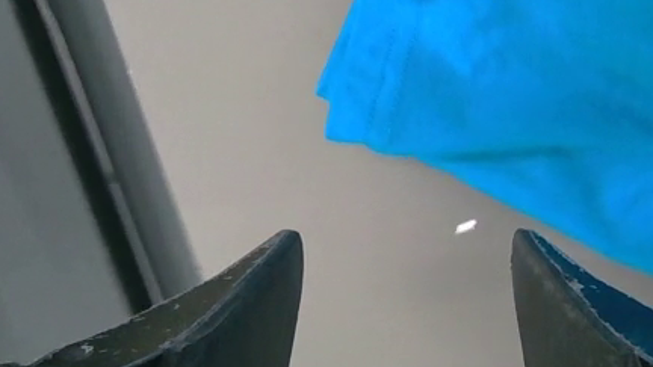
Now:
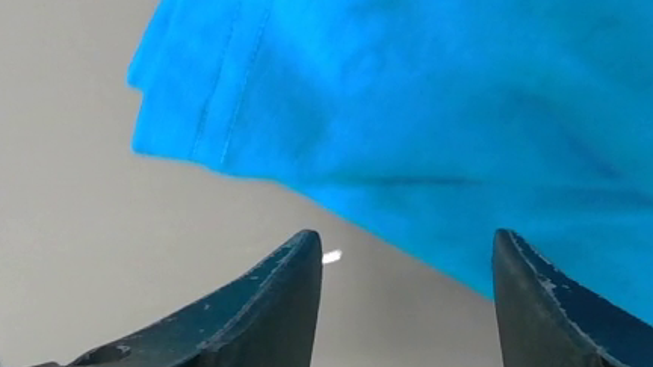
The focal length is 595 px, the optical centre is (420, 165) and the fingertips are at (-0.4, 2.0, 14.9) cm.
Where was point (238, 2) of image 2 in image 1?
[393, 29]
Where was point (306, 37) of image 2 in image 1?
[442, 49]
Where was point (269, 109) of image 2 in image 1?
[418, 103]
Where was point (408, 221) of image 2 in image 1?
[524, 187]
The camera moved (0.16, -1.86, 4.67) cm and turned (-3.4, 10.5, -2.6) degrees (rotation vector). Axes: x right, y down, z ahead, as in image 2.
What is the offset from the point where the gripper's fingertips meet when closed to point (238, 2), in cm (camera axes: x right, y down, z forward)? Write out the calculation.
In image 1: (393, 29)
Lens distortion: small
Corrected for the turn = (393, 29) rotated by (3.4, -10.5, 2.6) degrees = (288, -16)
Shift in x = 288 − 238 = 50 px
Pixels from centre = 288 − 420 = -132 px
Depth = (focal length × move right − pixels from centre × move ahead) ÷ shift = (595 × 0.16 − (-132) × 4.67) ÷ 50 = (95.2 − (-616.44)) ÷ 50 = 711.64 ÷ 50 = 14.2 cm
Right of the camera = (x − centre x) × depth ÷ focal length = (238 − 420) × 14.2 ÷ 595 = -4.3 cm
Down from the camera = (y − centre y) × depth ÷ focal length = (2 − 165) × 14.2 ÷ 595 = -3.9 cm
Offset = (right, down, depth) − fingertips = (-4.3, -3.9, 14.2) − (-0.4, 2.0, 14.9) = (-3.9, -5.9, -0.7) cm
Between the fingers? no
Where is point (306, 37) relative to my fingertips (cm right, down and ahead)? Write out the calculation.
In image 1: (442, 49)
Lens distortion: small
Corrected for the turn = (442, 49) rotated by (3.4, -10.5, 2.6) degrees = (338, 9)
Shift in x = 338 − 306 = 32 px
Pixels from centre = 338 − 420 = -82 px
Depth = (focal length × move right − pixels from centre × move ahead) ÷ shift = (595 × 0.16 − (-82) × 4.67) ÷ 32 = (95.2 − (-382.94)) ÷ 32 = 478.14 ÷ 32 = 14.9 cm
Right of the camera = (x − centre x) × depth ÷ focal length = (306 − 420) × 14.9 ÷ 595 = -2.9 cm
Down from the camera = (y − centre y) × depth ÷ focal length = (37 − 165) × 14.9 ÷ 595 = -3.2 cm
Offset = (right, down, depth) − fingertips = (-2.9, -3.2, 14.9) − (-0.4, 2.0, 14.9) = (-2.5, -5.2, 0.0) cm
Between the fingers? no
